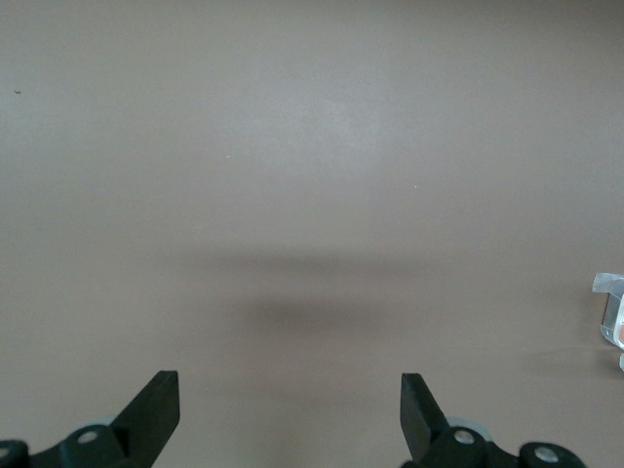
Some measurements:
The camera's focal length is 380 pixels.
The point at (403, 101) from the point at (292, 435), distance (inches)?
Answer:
21.4in
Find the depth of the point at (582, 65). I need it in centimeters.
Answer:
51.9cm
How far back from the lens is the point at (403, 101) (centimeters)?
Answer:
53.1cm
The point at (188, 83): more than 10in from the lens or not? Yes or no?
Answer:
yes
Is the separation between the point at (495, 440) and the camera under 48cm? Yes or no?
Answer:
no
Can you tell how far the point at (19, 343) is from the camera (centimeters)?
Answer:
59.4cm
